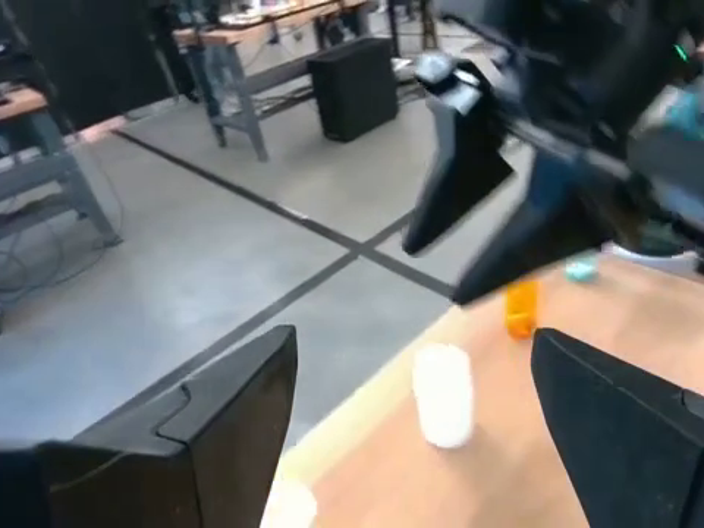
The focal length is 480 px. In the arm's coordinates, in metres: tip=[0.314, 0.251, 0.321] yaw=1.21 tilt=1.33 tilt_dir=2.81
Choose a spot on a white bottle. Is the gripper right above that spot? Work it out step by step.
White bottle: at (445, 395)
Going straight down, the gripper lands: below the image
Gap right in the image ≈ 0.005 m
Gap up in the image ≈ 0.105 m
Image right, in the arm's axes = (cos(yaw), sin(yaw)) = (cos(1.21), sin(1.21)) = (0.353, 0.936)
Image up, in the arm's axes = (-sin(yaw), cos(yaw)) = (-0.936, 0.353)
Move = gap right × image right + gap up × image up = 0.005 × (0.353, 0.936) + 0.105 × (-0.936, 0.353) = (-0.097, 0.042) m
New position = tip + move = (0.314, 0.251) + (-0.097, 0.042) = (0.217, 0.293) m
Distance to move = √((-0.097)² + 0.042²) = 0.106 m
Lined up (within 0.02 m)? 0.106 ≥ 0.02, so no
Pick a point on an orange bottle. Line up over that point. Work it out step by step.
Orange bottle: at (521, 307)
Going straight down, the gripper lands: below the image
Gap right in the image ≈ 0.071 m
Gap up in the image ≈ 0.195 m
Image right, in the arm's axes = (cos(yaw), sin(yaw)) = (cos(1.21), sin(1.21)) = (0.353, 0.936)
Image up, in the arm's axes = (-sin(yaw), cos(yaw)) = (-0.936, 0.353)
Move = gap right × image right + gap up × image up = 0.071 × (0.353, 0.936) + 0.195 × (-0.936, 0.353) = (-0.157, 0.135) m
New position = tip + move = (0.314, 0.251) + (-0.157, 0.135) = (0.157, 0.386) m
Distance to move = √((-0.157)² + 0.135²) = 0.207 m
Lined up before moving (within 0.02 m)? 0.207 ≥ 0.02, so no
